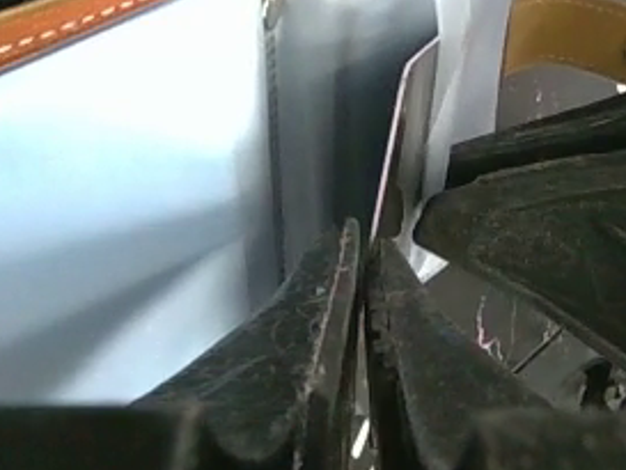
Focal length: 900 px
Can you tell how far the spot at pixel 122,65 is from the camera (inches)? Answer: 4.9
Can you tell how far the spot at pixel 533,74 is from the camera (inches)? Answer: 9.5
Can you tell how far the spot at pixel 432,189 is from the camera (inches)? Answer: 7.3
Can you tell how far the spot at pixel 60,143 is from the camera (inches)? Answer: 4.8
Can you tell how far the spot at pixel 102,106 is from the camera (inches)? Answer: 4.9
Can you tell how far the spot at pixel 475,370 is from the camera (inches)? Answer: 3.5
